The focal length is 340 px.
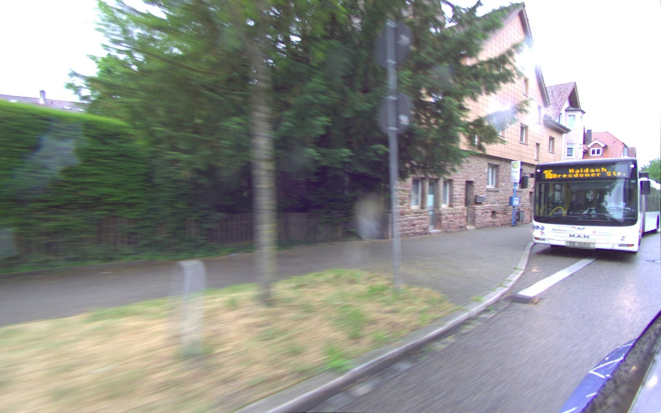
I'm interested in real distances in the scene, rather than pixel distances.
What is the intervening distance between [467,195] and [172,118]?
14717 millimetres

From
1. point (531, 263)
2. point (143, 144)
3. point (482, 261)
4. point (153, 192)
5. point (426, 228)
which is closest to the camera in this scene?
point (153, 192)

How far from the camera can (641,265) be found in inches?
337

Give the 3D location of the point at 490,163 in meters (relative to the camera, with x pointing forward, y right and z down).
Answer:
(17.91, 8.63, -1.97)

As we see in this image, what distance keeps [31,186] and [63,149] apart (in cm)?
68

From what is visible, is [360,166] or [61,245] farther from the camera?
[360,166]

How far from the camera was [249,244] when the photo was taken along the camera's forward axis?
7.73 m

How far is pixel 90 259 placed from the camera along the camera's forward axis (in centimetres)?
561

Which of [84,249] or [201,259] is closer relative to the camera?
[84,249]

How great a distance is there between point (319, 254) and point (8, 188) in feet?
17.6

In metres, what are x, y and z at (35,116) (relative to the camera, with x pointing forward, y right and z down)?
(5.11, -4.35, -1.25)

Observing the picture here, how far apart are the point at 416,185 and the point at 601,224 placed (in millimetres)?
5627

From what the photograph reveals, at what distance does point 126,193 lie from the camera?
587cm

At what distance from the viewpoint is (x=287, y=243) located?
834cm

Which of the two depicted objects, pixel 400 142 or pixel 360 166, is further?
pixel 400 142

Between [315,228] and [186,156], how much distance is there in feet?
15.8

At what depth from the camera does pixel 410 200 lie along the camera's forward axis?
488 inches

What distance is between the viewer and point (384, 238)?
36.9ft

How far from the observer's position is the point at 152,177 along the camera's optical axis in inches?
278

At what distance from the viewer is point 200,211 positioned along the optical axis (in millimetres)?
6892

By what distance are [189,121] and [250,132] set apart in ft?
4.17

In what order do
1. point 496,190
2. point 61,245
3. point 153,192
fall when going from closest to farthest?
point 61,245 < point 153,192 < point 496,190

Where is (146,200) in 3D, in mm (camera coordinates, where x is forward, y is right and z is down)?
(6183, -3241, -42)
